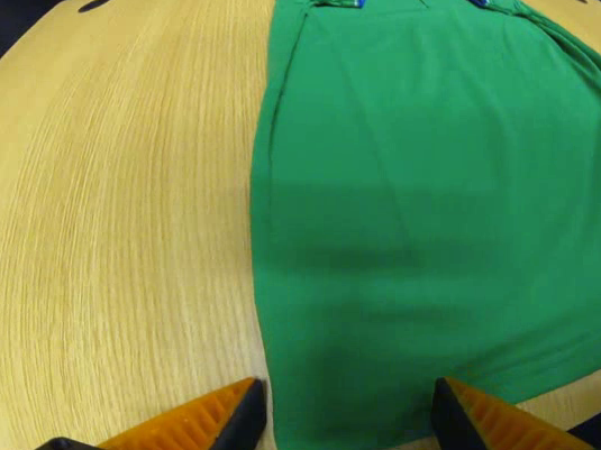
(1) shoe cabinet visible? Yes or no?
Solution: no
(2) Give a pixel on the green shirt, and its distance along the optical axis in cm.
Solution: column 449, row 219, 16.0 centimeters
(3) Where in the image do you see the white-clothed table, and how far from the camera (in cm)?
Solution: I can't spot any white-clothed table.
